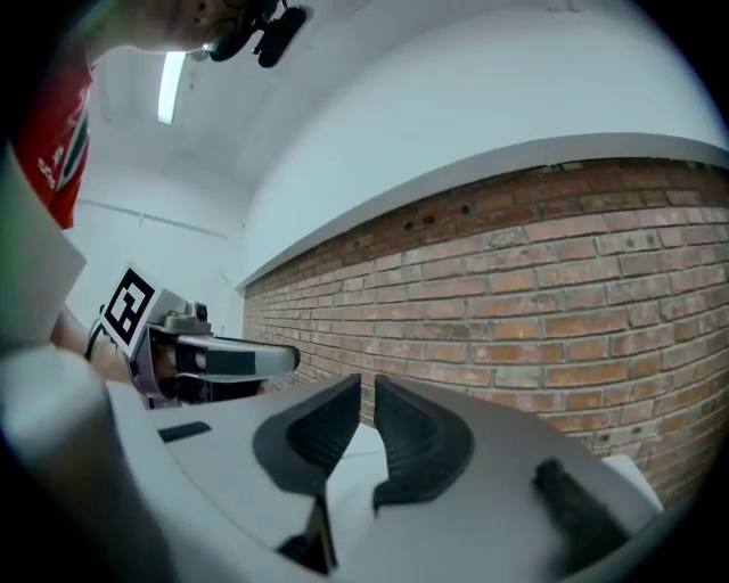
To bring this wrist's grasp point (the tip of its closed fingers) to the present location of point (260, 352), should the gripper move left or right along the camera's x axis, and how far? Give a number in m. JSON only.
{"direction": "left", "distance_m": 0.080}

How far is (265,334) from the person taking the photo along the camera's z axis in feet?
4.312

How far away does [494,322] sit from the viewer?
0.372 metres

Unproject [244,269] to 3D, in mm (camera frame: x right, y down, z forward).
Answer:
(-1312, -231, 1619)

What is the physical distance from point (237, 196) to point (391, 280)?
295.4 centimetres

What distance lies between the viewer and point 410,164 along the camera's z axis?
1.421 feet

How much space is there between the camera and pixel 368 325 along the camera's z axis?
0.632 meters

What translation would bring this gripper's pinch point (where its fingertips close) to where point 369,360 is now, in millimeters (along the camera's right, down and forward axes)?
(19, 202, 496)

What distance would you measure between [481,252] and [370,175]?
0.436m

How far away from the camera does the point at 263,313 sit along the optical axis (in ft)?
4.623

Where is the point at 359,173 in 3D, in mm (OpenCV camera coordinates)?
(-26, -442, 575)

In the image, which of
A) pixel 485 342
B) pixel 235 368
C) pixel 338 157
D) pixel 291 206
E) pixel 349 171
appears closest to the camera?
pixel 235 368

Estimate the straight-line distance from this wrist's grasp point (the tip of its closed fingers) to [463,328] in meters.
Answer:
0.416

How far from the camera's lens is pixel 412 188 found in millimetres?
462

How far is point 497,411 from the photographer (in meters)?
0.051

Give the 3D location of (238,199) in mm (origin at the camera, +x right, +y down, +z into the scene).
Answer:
(-1981, -1412, 2127)

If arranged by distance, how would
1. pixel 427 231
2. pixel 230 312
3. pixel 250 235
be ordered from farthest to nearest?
pixel 230 312 > pixel 250 235 > pixel 427 231

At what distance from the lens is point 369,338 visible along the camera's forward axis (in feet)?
2.027

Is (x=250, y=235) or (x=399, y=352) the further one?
(x=250, y=235)

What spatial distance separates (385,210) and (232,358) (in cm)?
60.6

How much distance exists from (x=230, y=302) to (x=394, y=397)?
100.69 inches

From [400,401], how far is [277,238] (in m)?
1.188

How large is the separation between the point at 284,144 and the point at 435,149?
2.297m

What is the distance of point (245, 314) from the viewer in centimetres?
190.3

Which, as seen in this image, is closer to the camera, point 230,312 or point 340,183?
point 340,183

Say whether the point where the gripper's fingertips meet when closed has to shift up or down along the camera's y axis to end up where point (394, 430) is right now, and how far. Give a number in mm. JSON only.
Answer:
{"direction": "down", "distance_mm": 26}

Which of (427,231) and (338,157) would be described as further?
(338,157)
